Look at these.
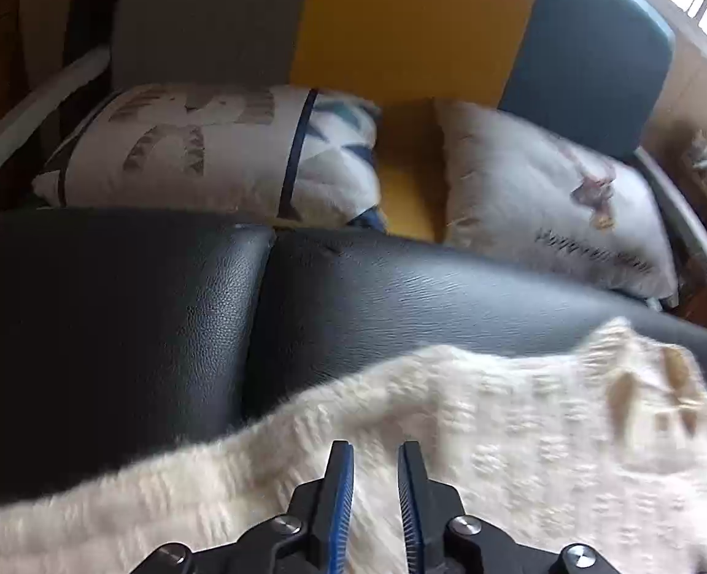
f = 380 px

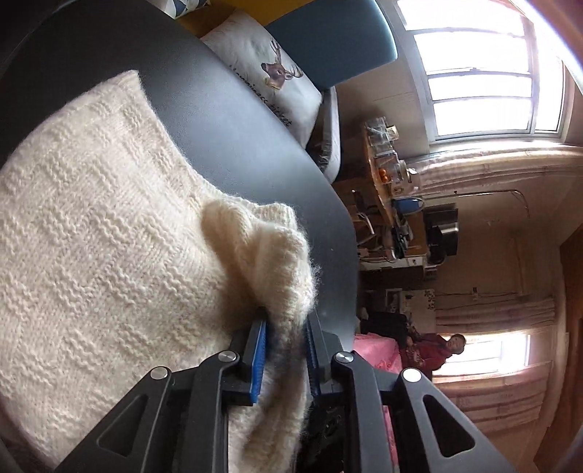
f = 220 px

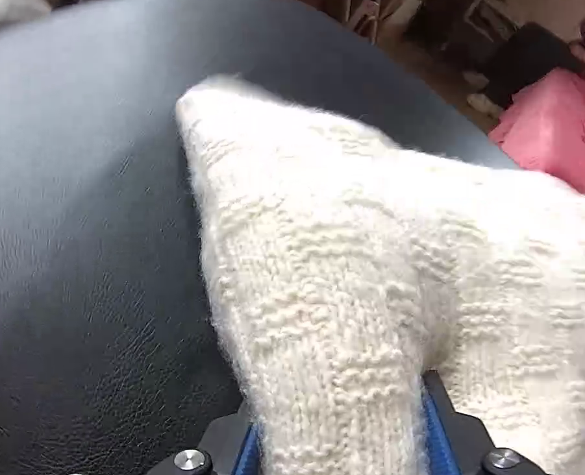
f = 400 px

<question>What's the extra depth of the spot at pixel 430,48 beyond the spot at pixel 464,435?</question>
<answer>approximately 83.2 inches</answer>
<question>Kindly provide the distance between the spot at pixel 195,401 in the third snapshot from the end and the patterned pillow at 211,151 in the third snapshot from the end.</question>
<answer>approximately 14.1 inches</answer>
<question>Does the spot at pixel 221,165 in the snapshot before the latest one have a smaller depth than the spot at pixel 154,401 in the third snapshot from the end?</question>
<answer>no</answer>
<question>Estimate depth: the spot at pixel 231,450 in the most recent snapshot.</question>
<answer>approximately 3.2 inches</answer>
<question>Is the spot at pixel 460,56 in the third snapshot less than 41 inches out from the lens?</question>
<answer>no</answer>
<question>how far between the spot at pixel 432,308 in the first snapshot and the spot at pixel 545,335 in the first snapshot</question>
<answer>approximately 3.1 inches</answer>
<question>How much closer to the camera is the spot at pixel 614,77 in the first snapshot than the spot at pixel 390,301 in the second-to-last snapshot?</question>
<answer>74.4 inches</answer>
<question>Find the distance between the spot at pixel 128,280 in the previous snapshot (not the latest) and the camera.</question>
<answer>approximately 4.4 inches</answer>
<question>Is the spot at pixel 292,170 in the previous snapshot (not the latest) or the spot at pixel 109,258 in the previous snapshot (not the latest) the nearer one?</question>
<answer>the spot at pixel 109,258 in the previous snapshot (not the latest)</answer>
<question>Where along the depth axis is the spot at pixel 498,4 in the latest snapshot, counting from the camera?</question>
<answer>approximately 76.3 inches</answer>
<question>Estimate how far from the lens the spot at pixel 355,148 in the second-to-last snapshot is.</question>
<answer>approximately 50.2 inches</answer>
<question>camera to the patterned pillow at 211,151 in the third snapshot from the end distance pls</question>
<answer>approximately 16.5 inches</answer>
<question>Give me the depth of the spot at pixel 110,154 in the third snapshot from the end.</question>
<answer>approximately 15.5 inches</answer>
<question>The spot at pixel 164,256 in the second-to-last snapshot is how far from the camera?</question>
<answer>approximately 5.3 inches</answer>
